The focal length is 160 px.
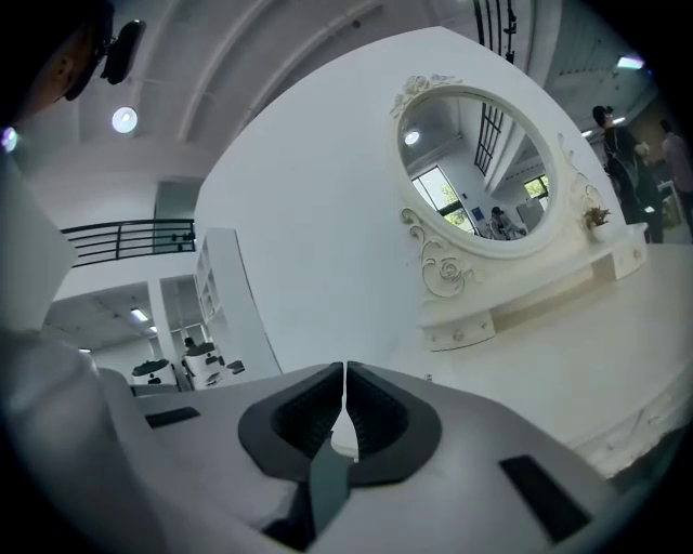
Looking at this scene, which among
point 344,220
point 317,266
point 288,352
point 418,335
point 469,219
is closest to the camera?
point 469,219

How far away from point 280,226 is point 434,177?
2.591ft

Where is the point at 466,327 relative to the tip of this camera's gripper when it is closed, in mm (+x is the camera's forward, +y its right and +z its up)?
(221, 285, -56)

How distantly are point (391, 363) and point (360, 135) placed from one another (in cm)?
95.1

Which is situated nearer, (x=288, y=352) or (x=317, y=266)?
(x=317, y=266)

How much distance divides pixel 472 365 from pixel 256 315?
130.4cm

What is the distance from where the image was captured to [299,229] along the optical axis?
31.01 inches

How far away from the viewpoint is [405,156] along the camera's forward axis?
1.477 feet

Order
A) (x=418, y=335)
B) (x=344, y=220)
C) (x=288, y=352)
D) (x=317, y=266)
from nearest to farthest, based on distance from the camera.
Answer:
(x=418, y=335)
(x=344, y=220)
(x=317, y=266)
(x=288, y=352)

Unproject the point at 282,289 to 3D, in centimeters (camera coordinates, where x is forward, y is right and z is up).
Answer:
(93.0, -39.4, -4.9)

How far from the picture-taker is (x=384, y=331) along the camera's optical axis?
61.8 cm

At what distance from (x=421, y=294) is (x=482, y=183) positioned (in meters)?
0.429

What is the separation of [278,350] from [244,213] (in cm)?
107.4

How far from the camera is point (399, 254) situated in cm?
55.3

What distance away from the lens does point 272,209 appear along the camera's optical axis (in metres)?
0.895

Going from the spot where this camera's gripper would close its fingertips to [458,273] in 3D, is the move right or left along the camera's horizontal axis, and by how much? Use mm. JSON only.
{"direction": "right", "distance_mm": 326}

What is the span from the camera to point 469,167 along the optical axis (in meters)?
0.402

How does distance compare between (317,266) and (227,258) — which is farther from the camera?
(227,258)

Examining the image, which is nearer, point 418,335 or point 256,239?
point 418,335

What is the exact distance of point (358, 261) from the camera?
2.096ft

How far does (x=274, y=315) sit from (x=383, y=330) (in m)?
0.746

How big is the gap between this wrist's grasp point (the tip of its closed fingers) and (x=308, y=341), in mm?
840

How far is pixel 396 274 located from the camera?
1.861 feet

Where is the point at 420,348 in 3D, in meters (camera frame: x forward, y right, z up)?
(0.468, 0.228, -0.214)

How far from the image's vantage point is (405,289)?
21.93 inches

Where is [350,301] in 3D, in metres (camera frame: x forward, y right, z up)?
(0.683, 0.009, -0.085)

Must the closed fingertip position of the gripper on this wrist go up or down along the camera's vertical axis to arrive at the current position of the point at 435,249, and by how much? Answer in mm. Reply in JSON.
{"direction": "up", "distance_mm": 149}
